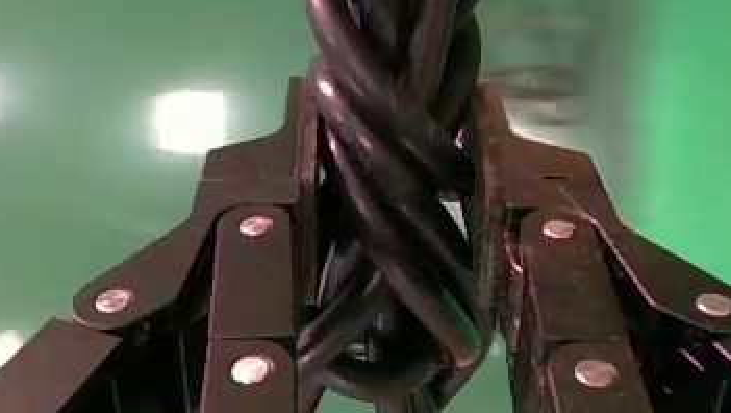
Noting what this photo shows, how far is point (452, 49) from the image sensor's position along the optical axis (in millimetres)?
145

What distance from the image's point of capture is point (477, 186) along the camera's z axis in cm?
14.2

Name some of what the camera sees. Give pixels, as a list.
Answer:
- power cord (421,13)

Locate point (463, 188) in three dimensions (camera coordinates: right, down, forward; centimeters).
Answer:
(1.5, -0.3, 14.4)

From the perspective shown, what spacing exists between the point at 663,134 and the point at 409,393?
0.317 meters

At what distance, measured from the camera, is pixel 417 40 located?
141 millimetres

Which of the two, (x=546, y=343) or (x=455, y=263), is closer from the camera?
(x=546, y=343)

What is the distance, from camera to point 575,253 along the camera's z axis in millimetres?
117

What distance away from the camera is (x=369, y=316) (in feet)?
0.489

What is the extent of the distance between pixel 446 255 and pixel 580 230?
0.092ft

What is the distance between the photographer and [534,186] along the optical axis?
0.432ft

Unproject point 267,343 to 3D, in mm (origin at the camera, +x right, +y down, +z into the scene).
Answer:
(-11, 14, 99)

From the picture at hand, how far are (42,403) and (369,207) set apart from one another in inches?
2.46

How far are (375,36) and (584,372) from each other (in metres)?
0.066

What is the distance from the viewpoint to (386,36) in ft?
0.464

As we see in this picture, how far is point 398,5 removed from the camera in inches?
5.49
